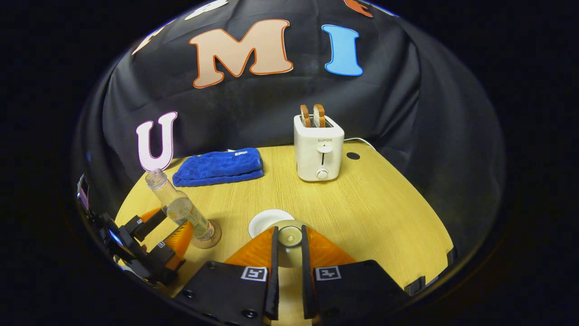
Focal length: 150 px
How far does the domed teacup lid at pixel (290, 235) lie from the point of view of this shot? Looking through the camera, the domed teacup lid at pixel (290, 235) is about 129 mm away.
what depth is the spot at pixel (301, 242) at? The photo places the spot at pixel (301, 242) at a depth of 120 mm.
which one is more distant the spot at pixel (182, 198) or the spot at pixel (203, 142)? Of the pair the spot at pixel (182, 198) and the spot at pixel (203, 142), the one farther out is the spot at pixel (203, 142).
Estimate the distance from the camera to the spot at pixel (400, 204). The estimated depth of the spot at pixel (400, 204) from the camera is 314 mm.
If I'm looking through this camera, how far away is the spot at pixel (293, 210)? In this image, the depth of the spot at pixel (293, 210) is roughly 338 mm.
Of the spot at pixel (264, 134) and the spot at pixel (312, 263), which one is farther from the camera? Looking at the spot at pixel (312, 263) and the spot at pixel (264, 134), the one further back is the spot at pixel (264, 134).
